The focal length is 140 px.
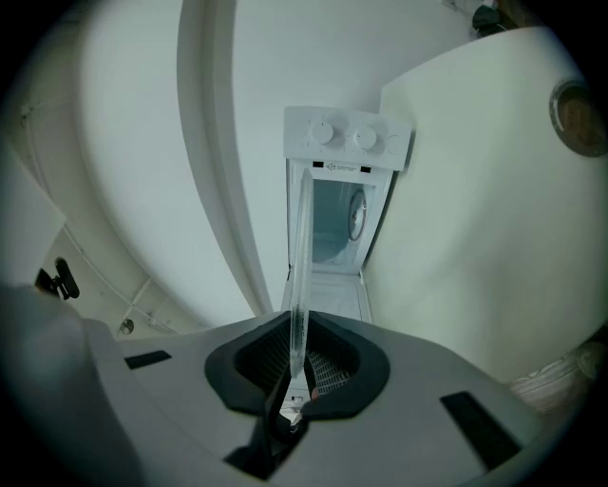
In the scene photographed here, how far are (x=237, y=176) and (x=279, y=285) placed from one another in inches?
37.03

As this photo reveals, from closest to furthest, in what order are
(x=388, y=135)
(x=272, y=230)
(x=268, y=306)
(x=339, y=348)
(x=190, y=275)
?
(x=339, y=348) → (x=388, y=135) → (x=272, y=230) → (x=190, y=275) → (x=268, y=306)

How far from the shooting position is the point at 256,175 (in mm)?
646

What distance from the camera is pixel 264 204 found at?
2.451ft

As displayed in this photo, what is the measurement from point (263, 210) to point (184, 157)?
465mm

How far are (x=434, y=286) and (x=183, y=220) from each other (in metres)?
1.042

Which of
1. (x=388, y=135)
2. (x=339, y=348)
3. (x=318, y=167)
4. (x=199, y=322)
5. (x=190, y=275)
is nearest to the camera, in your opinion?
(x=339, y=348)

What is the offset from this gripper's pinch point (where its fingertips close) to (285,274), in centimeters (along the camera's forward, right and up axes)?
(101.2, -14.2, -20.3)

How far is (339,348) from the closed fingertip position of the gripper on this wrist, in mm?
48

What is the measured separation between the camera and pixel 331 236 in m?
0.654

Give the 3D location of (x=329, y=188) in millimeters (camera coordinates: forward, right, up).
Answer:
(556, 101, 216)

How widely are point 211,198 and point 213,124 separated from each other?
36.7 centimetres

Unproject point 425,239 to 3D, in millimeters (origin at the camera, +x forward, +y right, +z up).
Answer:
(205, 208, 5)

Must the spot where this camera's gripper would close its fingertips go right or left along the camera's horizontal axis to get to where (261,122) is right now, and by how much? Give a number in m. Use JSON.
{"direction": "left", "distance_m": 0.172}

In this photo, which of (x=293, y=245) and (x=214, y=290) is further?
(x=214, y=290)

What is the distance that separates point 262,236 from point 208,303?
1.308 meters

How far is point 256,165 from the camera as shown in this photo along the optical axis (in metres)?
0.613

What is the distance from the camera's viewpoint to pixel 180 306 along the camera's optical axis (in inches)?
74.50

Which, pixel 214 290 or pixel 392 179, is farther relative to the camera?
pixel 214 290

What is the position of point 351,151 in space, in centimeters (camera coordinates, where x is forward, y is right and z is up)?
(23.5, 8.7, 16.9)

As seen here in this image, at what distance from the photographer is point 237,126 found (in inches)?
19.76

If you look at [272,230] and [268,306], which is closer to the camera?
[272,230]

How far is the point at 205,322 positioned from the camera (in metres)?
2.212

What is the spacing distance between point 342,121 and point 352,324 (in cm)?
29.0

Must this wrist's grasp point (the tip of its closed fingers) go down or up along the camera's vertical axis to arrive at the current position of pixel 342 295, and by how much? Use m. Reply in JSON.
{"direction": "down", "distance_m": 0.107}

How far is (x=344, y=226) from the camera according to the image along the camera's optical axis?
64.2 centimetres

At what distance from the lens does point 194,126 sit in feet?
1.389
